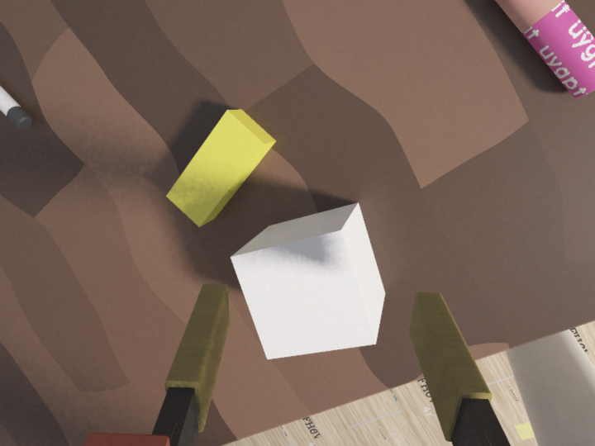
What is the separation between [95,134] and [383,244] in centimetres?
19.3

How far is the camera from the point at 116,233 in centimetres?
28.4

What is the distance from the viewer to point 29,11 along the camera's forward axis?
0.258 m

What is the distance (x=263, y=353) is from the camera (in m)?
0.277

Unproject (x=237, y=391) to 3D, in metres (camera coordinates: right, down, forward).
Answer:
(-0.042, 0.117, 0.292)

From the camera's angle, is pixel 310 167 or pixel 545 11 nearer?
pixel 545 11

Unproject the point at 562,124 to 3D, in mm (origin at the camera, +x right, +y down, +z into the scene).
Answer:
(124, -46, 197)

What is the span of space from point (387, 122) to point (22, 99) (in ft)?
0.777

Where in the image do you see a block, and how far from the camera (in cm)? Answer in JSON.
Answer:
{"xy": [220, 166], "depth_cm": 22.9}

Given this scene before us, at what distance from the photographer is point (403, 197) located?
226 mm

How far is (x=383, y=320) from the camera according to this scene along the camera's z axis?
0.248 metres

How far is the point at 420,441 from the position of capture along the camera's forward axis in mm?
1224

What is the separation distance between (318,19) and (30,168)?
0.721 ft

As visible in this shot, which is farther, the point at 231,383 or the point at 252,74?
the point at 231,383

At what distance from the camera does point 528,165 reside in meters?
0.206

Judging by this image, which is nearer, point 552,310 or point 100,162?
point 552,310

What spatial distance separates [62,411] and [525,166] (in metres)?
0.384

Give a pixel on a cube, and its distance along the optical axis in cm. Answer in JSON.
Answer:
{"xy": [312, 283], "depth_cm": 19.2}

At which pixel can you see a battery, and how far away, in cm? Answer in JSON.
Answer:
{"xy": [557, 40], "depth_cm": 17.5}

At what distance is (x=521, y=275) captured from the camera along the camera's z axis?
22.0cm
